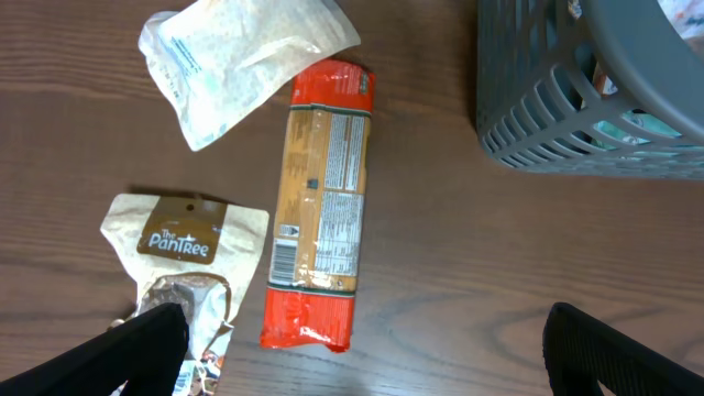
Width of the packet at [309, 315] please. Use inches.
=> 3.3 in
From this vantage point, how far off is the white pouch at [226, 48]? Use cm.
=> 35.6 cm
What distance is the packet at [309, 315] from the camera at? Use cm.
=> 34.1 cm
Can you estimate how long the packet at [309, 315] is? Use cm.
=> 27.7 cm
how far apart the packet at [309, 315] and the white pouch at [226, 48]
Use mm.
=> 275 mm
